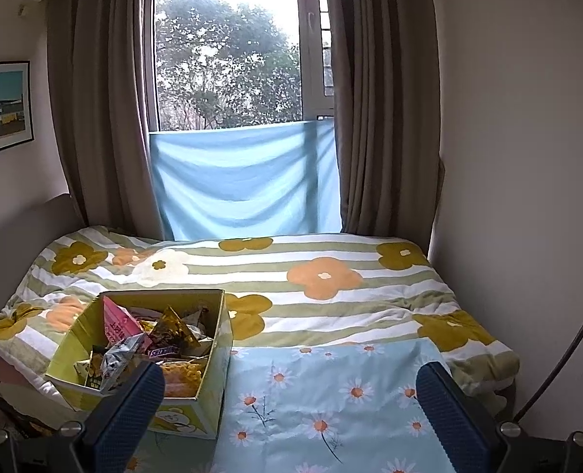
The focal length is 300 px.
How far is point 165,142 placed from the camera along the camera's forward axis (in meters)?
1.588

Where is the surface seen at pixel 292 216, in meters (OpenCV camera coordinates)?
(0.004, -0.121, 1.762)

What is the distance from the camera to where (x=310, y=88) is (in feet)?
5.156

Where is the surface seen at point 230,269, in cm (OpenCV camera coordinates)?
(-25.4, 13.6, 122.9)

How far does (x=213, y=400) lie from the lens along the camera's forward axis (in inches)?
15.30

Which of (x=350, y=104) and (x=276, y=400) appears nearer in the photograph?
(x=276, y=400)

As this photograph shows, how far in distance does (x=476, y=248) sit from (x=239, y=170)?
1.288 meters

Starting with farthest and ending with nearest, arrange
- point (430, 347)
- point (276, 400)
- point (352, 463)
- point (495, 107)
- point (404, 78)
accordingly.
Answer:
point (404, 78) > point (495, 107) > point (430, 347) > point (276, 400) > point (352, 463)

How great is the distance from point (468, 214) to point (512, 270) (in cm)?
39.7

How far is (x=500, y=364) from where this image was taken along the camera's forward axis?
22.97 inches

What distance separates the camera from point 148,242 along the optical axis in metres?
1.579

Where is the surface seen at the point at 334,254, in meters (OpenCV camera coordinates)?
(0.189, 0.078, 1.316)

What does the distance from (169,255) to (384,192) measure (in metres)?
1.143

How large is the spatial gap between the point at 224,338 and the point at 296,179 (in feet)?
4.295

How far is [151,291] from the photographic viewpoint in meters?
0.548

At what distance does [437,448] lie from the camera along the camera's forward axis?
33.2 centimetres

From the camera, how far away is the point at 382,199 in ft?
5.132

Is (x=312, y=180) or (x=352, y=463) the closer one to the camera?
(x=352, y=463)

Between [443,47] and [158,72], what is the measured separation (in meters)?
1.647

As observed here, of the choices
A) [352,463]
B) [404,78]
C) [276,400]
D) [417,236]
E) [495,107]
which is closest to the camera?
[352,463]

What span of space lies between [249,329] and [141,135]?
4.169ft

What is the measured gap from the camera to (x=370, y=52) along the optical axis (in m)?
1.282

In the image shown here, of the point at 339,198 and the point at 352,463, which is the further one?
the point at 339,198
